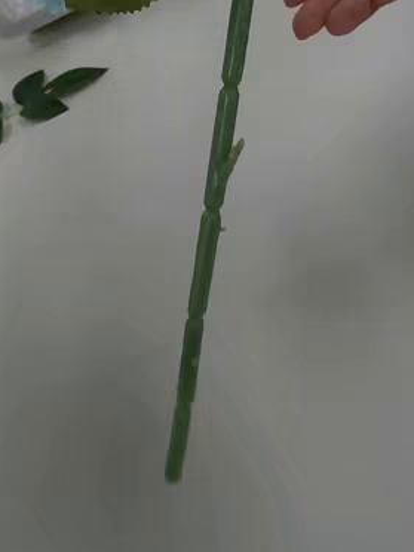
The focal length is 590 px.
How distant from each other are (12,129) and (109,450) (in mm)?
372

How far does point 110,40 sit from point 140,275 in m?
0.327

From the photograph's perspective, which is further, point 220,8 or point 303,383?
point 220,8

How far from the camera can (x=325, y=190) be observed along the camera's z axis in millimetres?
438

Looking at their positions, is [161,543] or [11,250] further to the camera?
[11,250]

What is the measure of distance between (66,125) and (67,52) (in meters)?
0.127

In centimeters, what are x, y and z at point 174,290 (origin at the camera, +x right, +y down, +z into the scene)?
(-2.4, 0.9, 43.3)

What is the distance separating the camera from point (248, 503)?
343 mm

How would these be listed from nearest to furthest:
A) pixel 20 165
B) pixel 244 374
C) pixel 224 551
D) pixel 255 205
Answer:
pixel 224 551 → pixel 244 374 → pixel 255 205 → pixel 20 165

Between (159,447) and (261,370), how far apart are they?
80mm

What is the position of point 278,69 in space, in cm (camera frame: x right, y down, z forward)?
(6.6, -19.1, 52.5)

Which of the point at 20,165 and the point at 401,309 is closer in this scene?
the point at 401,309

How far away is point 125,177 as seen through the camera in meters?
0.511

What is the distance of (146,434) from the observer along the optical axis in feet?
1.256

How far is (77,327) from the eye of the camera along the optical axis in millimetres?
442

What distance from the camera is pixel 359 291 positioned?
1.277ft

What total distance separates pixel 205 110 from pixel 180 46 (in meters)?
0.111

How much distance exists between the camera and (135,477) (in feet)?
1.215

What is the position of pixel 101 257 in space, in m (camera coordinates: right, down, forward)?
(-0.085, -0.016, 0.470)

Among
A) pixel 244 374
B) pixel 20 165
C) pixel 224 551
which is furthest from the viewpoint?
pixel 20 165

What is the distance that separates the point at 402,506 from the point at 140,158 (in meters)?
0.341

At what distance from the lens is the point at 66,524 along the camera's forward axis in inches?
14.50

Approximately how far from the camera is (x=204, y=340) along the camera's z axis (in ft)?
1.325
